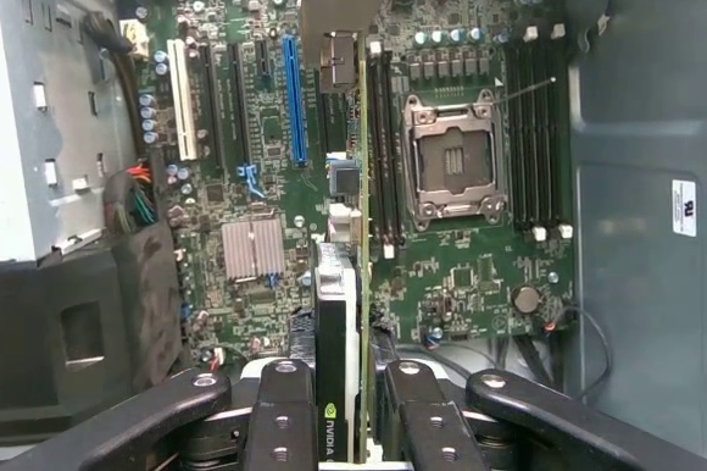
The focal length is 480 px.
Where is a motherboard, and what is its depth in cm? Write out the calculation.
Location: (472, 262)
Edge pixels: (167, 194), (567, 120)
Apparent size = √((567 − 167)² + (194 − 120)²) = 407 px
Actual size ≈ 30.9 cm
Depth = focal length × actual size / apparent size = 480 × 30.9 / 407 = 36.4 cm
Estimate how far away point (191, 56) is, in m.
0.34
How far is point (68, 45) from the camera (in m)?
0.27
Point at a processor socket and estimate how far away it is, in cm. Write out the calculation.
Location: (454, 160)
Edge pixels: (450, 105), (458, 216)
Apparent size = √((458 − 450)² + (216 − 105)²) = 111 px
Actual size ≈ 8.3 cm
Depth = focal length × actual size / apparent size = 480 × 8.3 / 111 = 35.9 cm
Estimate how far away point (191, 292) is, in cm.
37.0
